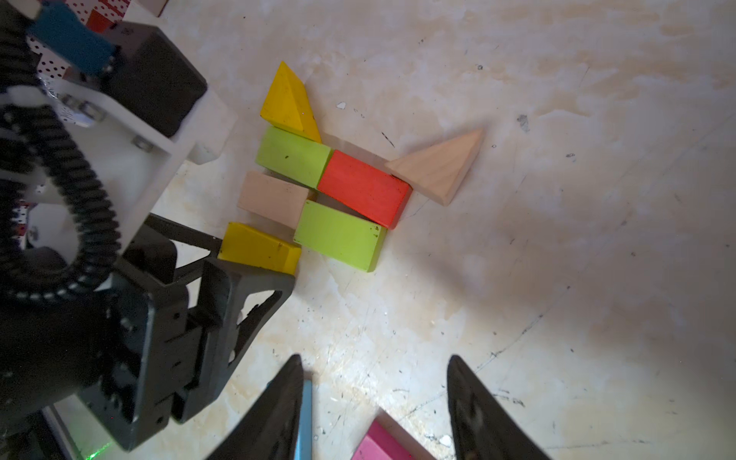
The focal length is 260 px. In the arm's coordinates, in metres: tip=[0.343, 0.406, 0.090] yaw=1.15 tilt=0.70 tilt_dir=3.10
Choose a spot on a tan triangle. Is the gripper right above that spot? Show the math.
Tan triangle: at (442, 163)
Spot straight below the gripper: (405, 331)
Error right in the image ~ 0.027 m
Error up in the image ~ 0.091 m
Image right, in the arm's axes = (cos(yaw), sin(yaw)) = (cos(1.15), sin(1.15)) = (0.408, 0.913)
Image up, in the arm's axes = (-sin(yaw), cos(yaw)) = (-0.913, 0.408)
Move = error right * image right + error up * image up = 0.027 * (0.408, 0.913) + 0.091 * (-0.913, 0.408) = (-0.072, 0.062) m
Target = tip + move = (0.343, 0.406) + (-0.072, 0.062) = (0.271, 0.468) m
Length of the move = sqrt((-0.072)**2 + 0.062**2) = 0.095 m
Lined up (within 0.02 m)? 0.095 >= 0.02, so no
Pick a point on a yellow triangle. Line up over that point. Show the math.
Yellow triangle: at (289, 103)
Spot straight below the gripper: (405, 331)
Error right in the image ~ -0.074 m
Error up in the image ~ 0.144 m
Image right, in the arm's axes = (cos(yaw), sin(yaw)) = (cos(1.15), sin(1.15)) = (0.408, 0.913)
Image up, in the arm's axes = (-sin(yaw), cos(yaw)) = (-0.913, 0.408)
Move = error right * image right + error up * image up = -0.074 * (0.408, 0.913) + 0.144 * (-0.913, 0.408) = (-0.162, -0.009) m
Target = tip + move = (0.343, 0.406) + (-0.162, -0.009) = (0.181, 0.397) m
Length of the move = sqrt((-0.162)**2 + (-0.009)**2) = 0.162 m
Lined up already (within 0.02 m)? 0.162 >= 0.02, so no
